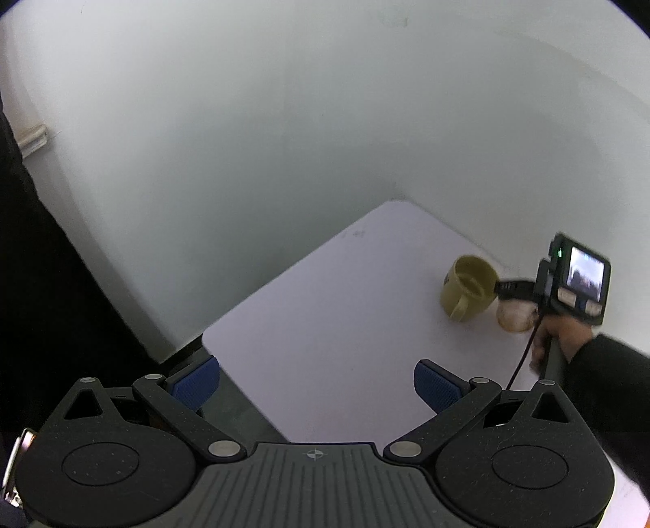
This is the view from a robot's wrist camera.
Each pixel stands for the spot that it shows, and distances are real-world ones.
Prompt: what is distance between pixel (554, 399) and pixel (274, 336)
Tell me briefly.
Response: Estimated: 409 mm.

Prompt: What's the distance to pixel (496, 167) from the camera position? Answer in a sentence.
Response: It's about 459 mm away.

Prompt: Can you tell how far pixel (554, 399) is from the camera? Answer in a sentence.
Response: It's 71 mm away.

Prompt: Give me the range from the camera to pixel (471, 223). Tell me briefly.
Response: 568 mm.

